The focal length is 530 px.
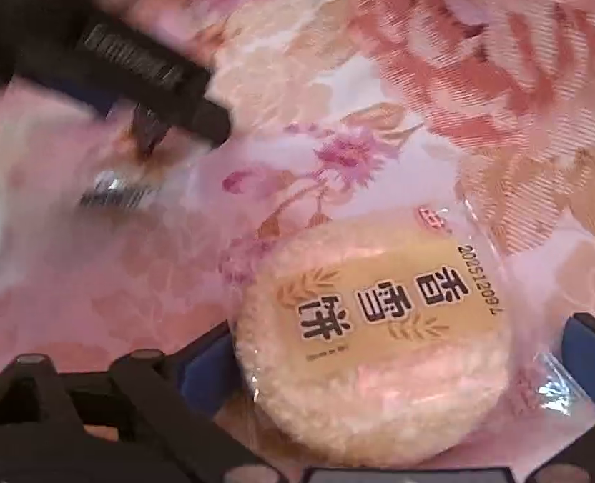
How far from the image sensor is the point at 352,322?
118 millimetres

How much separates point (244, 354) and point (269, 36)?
195mm

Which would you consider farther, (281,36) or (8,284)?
(281,36)

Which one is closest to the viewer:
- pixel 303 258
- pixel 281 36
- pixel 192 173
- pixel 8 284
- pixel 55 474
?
pixel 55 474

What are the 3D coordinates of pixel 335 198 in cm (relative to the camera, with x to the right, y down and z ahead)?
(1.3, -1.5, 19.0)

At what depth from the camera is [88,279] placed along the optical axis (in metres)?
0.180

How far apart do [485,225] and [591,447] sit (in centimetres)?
11.6

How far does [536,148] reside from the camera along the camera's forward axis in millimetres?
182

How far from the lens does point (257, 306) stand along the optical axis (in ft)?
0.406

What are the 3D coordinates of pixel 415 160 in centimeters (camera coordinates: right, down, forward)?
(4.4, -3.0, 19.4)

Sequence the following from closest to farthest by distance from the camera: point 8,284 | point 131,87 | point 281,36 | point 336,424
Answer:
point 336,424
point 131,87
point 8,284
point 281,36

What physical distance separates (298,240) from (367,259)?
19mm

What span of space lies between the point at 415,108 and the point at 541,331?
0.364 ft

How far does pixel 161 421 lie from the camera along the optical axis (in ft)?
0.243

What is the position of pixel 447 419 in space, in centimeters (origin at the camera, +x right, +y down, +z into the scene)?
(3.0, 3.8, 10.5)

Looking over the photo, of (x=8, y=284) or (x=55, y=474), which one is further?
(x=8, y=284)

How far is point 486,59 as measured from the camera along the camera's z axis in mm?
201

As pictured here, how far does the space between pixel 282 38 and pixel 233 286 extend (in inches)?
5.67

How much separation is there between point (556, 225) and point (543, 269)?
1.9 cm

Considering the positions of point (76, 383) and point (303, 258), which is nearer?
point (76, 383)

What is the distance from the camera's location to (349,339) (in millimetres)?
115

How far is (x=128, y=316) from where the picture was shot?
17.1 cm

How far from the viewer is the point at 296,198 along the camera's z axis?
19.2 centimetres
